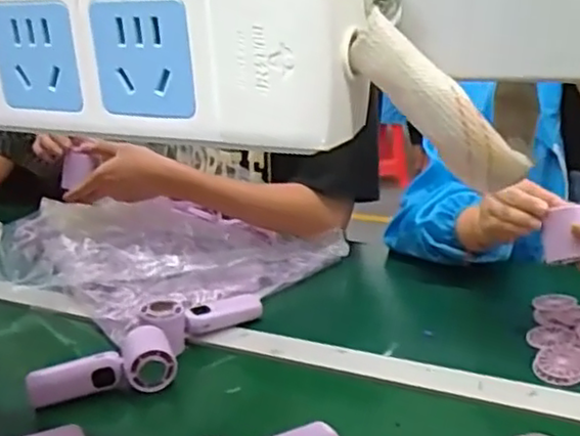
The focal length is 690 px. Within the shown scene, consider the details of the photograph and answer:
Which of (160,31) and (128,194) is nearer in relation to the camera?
(160,31)

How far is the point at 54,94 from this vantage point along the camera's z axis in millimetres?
219

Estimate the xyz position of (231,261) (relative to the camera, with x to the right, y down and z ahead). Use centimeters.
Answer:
(-8.5, 6.3, 100.5)

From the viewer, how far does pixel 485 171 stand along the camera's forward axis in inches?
7.89

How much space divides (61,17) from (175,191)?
85.0cm

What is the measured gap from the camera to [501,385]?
71.8 centimetres

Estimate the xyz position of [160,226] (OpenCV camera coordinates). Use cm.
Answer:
(-19.6, 1.3, 104.1)

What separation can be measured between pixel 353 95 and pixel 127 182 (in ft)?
2.855

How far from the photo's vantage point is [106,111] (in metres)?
0.213

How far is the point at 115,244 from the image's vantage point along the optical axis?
38.90 inches

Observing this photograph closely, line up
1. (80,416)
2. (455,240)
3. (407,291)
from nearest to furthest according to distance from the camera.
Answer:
(80,416) → (455,240) → (407,291)

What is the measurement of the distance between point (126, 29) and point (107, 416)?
65.8 centimetres

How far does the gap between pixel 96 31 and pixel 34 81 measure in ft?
0.107

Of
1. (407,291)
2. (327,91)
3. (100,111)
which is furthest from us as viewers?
(407,291)

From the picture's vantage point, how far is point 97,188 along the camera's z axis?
3.318ft

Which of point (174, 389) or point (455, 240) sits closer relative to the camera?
point (174, 389)

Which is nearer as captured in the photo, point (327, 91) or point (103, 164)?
point (327, 91)

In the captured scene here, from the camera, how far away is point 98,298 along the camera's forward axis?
947mm

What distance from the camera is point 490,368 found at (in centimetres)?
85.3

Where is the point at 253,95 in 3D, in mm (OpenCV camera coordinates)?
(-10, -33, 187)

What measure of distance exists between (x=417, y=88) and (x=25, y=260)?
0.966 m

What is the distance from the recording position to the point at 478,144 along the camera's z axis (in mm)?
191

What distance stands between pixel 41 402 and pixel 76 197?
1.209 feet
